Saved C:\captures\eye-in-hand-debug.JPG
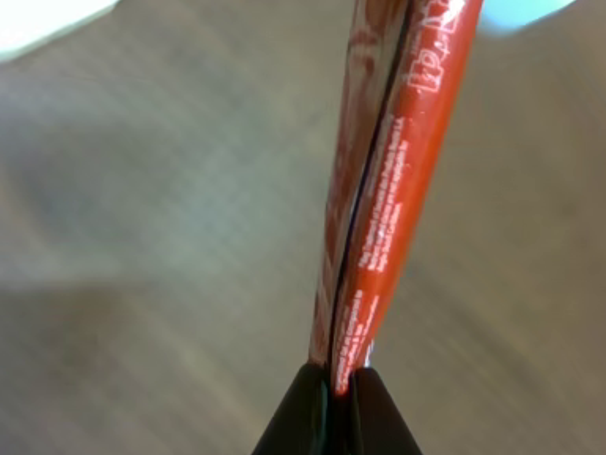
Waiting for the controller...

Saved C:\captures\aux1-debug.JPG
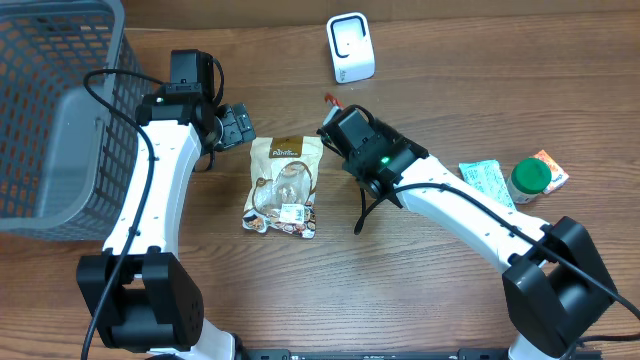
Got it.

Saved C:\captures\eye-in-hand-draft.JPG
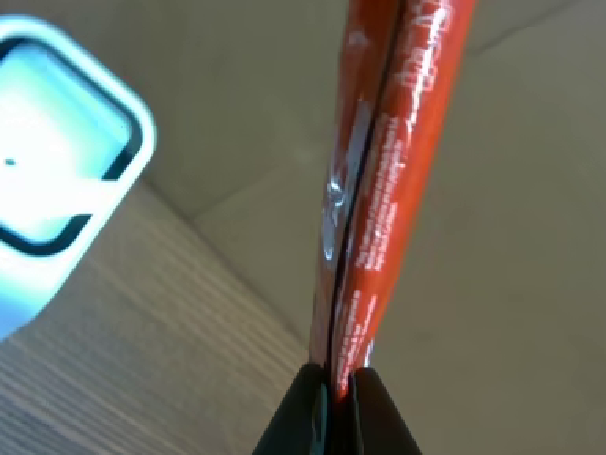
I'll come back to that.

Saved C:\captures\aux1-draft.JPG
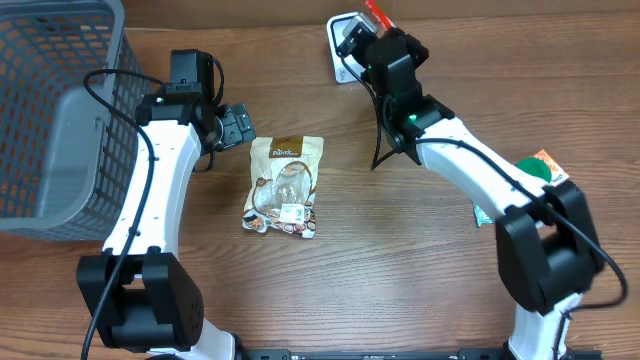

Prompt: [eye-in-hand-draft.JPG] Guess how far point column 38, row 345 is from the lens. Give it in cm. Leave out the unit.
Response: 26.4

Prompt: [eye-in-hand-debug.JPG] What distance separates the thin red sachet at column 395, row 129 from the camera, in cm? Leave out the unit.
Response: 7.6

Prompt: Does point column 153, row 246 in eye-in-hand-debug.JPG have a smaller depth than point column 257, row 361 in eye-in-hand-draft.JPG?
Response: Yes.

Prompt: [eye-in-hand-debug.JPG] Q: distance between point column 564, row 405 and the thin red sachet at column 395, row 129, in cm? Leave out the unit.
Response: 29.6

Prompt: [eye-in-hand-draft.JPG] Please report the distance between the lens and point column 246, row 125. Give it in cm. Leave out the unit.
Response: 32.2

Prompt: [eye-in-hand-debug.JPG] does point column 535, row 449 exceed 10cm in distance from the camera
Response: Yes.

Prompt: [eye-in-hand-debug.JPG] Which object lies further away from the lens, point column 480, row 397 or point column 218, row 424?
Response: point column 480, row 397

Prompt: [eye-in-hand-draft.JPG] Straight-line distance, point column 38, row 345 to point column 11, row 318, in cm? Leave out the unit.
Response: 4.8

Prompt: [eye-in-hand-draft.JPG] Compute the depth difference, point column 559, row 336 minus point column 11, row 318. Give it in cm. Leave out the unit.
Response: 12.4

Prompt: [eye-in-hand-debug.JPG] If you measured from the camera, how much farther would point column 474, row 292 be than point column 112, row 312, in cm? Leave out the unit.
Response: 7.7

